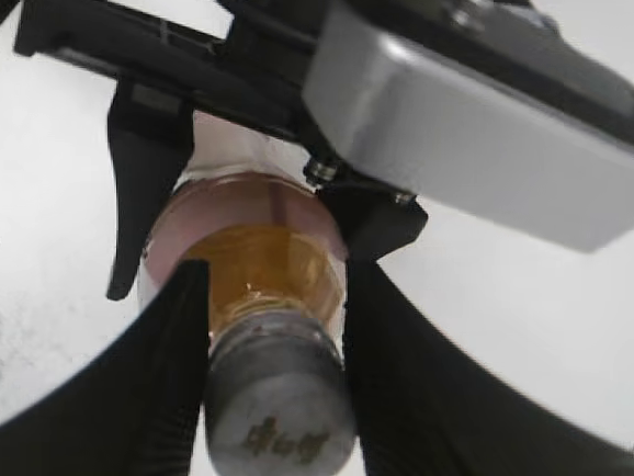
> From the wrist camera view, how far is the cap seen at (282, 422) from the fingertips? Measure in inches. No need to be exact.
That's about 1 in.
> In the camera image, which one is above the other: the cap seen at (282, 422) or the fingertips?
The fingertips appear above the cap seen at (282, 422) in the camera image.
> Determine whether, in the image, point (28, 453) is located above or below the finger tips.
In the image, point (28, 453) is below the finger tips.
